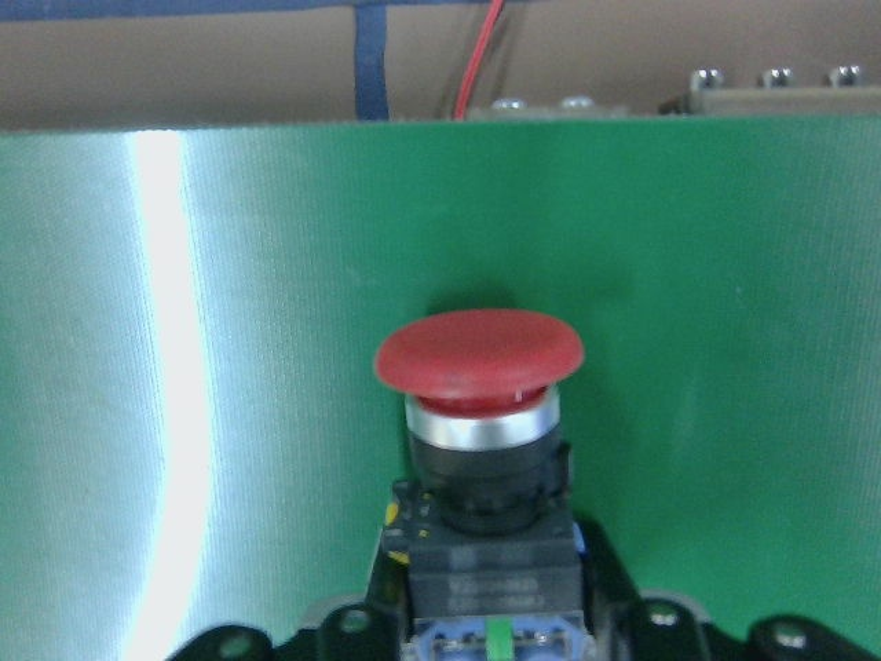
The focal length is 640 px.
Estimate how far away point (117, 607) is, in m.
0.164
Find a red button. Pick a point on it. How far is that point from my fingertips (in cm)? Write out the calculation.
Where the fingertips would meet: at (490, 561), depth: about 16.0 cm
Red button: at (478, 364), depth: about 11.7 cm
Forward = object depth - fingertip depth = 11.7 - 16.0 = -4.3 cm
Right of the fingertips: about -0.5 cm
Down from the fingertips: about -5.1 cm
Total distance = sqrt(forward^2 + right^2 + down^2) = sqrt((-4.3)^2 + (-0.5)^2 + (-5.1)^2) = 6.7 cm
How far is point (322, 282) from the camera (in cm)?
14.3
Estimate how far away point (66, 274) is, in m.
0.146
